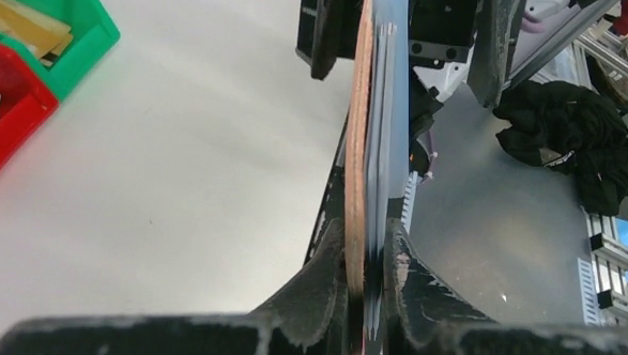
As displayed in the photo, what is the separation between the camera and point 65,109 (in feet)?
1.755

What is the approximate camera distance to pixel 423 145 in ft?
2.417

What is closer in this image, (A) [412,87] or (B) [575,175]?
(A) [412,87]

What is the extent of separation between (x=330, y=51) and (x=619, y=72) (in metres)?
1.430

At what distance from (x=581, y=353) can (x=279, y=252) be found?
52.8 centimetres

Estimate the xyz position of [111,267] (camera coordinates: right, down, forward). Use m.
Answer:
(-0.192, 0.087, 0.474)

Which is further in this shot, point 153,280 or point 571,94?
point 571,94

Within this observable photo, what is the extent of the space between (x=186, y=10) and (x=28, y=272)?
0.402 meters

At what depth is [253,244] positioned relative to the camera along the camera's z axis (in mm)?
542

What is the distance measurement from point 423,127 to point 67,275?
41.5cm

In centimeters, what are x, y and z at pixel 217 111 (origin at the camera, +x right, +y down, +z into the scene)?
(-12.1, -8.5, 61.2)

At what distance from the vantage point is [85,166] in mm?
512

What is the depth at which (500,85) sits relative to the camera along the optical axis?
0.181 meters

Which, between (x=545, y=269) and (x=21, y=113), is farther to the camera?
(x=545, y=269)

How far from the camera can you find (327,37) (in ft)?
0.628

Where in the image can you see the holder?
(367,102)

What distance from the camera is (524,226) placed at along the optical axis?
744mm

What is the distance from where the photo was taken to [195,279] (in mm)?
499
